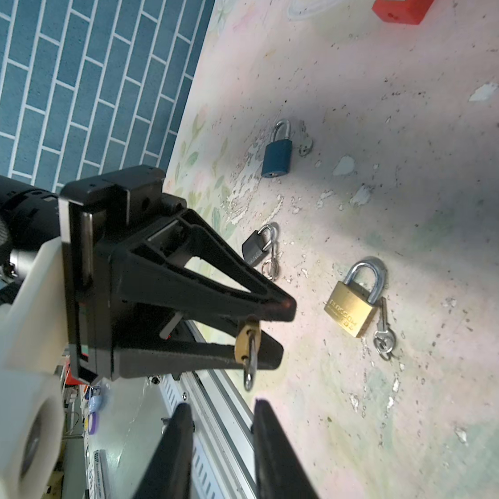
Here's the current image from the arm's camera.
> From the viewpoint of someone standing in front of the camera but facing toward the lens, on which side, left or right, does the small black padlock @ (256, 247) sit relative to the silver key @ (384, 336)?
right
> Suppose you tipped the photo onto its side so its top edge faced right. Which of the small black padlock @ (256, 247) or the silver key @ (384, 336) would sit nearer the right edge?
the small black padlock
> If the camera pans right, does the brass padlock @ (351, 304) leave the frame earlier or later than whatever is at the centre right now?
later
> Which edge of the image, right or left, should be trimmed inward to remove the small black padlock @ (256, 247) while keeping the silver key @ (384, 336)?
left
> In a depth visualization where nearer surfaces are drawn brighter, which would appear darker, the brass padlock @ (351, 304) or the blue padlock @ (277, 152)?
the blue padlock
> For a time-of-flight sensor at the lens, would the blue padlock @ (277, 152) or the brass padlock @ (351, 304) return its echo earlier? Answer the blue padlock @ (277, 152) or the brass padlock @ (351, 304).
the brass padlock
